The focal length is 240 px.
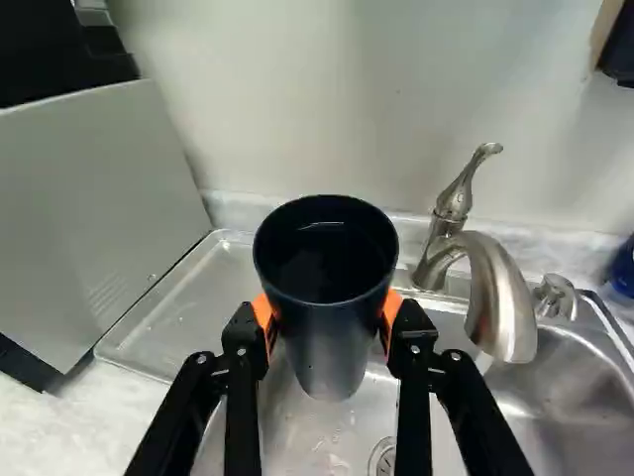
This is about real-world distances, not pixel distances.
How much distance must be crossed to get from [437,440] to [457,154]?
521mm

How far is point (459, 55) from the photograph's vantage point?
12.56 inches

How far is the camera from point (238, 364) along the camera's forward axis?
115 millimetres

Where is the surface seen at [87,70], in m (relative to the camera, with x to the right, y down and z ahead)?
(-0.309, -0.229, 0.294)

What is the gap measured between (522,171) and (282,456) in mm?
644

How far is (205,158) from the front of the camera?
0.518m

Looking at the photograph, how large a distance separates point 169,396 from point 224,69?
0.484 m

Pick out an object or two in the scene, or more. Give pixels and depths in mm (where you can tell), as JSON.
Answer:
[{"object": "wall", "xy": [288, 99], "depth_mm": 406}, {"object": "dark cup", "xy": [329, 358]}, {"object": "metal tray", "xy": [163, 321], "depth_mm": 402}]

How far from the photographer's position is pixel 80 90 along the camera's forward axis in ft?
0.955

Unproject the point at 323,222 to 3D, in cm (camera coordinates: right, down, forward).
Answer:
(-0.1, -1.5, 14.0)

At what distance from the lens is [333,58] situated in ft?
1.163

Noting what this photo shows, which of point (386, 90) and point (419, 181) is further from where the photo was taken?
point (419, 181)

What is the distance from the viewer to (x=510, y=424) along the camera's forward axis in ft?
1.438

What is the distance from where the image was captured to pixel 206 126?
471 mm

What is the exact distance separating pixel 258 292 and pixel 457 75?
0.470 meters

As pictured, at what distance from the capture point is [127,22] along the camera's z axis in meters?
0.383

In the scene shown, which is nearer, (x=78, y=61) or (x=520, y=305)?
(x=520, y=305)
